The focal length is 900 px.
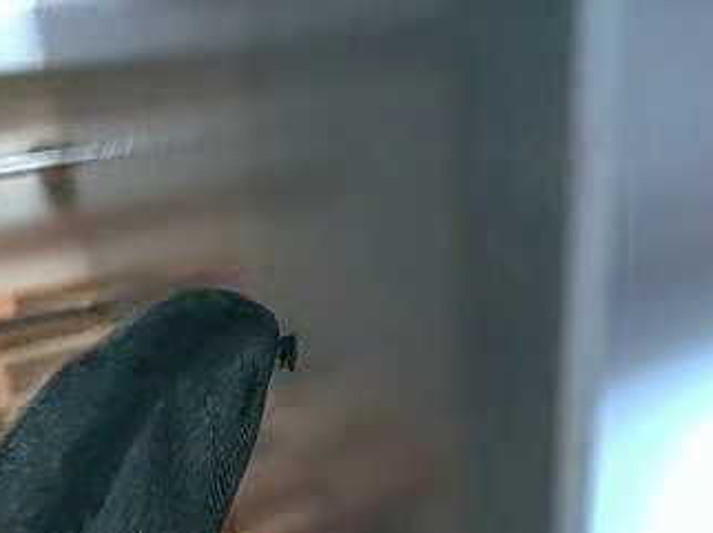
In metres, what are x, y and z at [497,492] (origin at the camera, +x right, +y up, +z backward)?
(0.027, -0.043, -0.171)

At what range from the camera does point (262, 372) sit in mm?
100

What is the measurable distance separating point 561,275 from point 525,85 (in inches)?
1.24

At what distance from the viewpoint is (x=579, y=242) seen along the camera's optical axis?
138mm

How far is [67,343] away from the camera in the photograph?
510 mm

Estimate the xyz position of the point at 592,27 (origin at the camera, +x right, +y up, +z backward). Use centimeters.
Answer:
(3.3, 3.4, -12.2)

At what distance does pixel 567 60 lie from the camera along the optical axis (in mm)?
124

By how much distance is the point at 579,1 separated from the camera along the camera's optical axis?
0.393ft

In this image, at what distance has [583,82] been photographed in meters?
0.125

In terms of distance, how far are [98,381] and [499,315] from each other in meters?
0.089

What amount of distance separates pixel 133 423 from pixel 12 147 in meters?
0.487

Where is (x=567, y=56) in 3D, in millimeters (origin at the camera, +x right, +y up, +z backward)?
(30, 30, -124)

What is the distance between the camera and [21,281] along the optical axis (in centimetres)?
54.8

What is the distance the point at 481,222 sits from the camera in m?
0.144

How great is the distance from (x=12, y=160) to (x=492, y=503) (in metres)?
0.419

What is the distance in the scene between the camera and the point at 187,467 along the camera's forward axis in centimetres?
8.0
